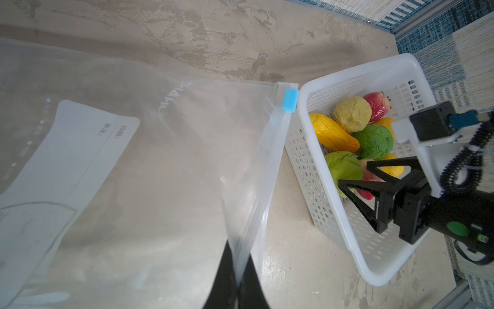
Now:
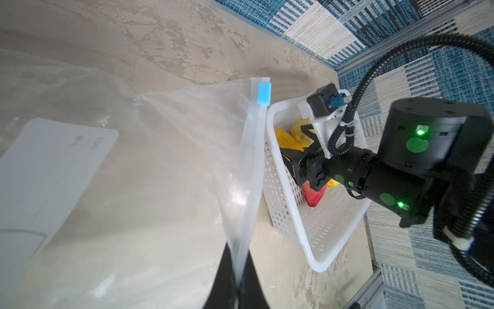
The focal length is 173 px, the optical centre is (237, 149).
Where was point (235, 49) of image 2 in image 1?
[260, 28]
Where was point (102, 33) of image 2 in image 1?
[125, 36]
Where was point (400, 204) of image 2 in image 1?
moved
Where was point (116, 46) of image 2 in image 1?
[139, 46]
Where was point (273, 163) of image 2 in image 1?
[309, 154]
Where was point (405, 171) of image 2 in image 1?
moved
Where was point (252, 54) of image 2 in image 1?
[281, 31]
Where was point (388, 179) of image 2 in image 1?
moved
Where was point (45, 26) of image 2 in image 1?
[77, 38]
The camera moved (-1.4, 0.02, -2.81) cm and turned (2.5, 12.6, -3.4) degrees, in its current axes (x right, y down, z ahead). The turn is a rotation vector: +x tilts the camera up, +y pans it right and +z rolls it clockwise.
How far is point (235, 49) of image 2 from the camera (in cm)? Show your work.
In image 1: (260, 28)
Lens distortion: small, but non-square pixels can throw off triangulation
Estimated depth ≈ 39.5 cm
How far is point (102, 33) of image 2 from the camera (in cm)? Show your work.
In image 1: (125, 36)
Lens distortion: small, but non-square pixels can throw off triangulation
Estimated depth ≈ 24.9 cm
